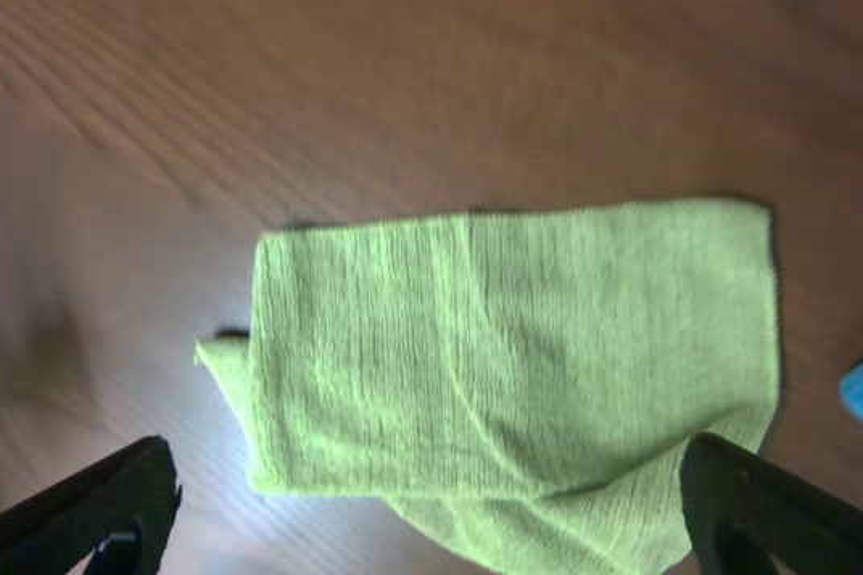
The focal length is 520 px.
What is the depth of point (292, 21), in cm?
29.9
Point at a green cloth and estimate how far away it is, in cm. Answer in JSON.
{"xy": [480, 372], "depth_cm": 29.8}
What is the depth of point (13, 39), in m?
0.35
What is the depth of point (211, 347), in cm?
33.4
